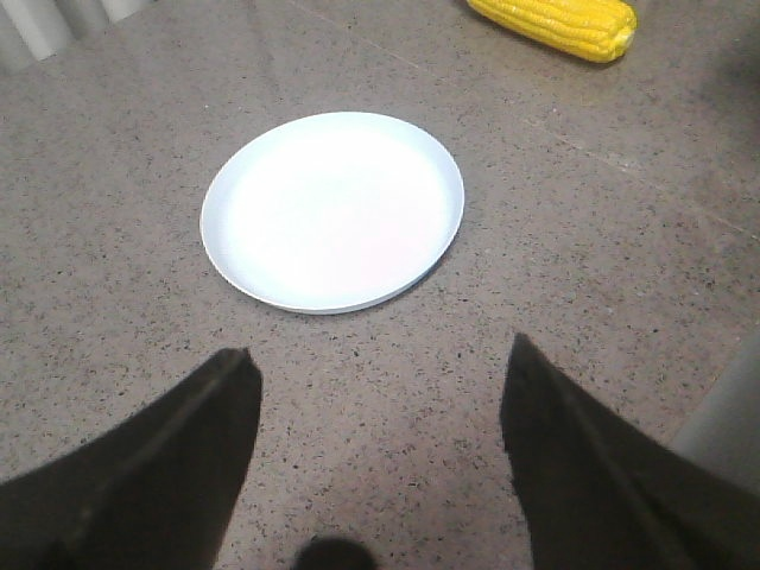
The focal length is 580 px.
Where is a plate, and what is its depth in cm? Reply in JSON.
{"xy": [336, 208], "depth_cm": 42.2}
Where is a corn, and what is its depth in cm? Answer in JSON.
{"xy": [595, 30], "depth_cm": 47.0}
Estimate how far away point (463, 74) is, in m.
0.508
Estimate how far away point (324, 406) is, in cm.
33.4
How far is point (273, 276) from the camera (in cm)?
38.9
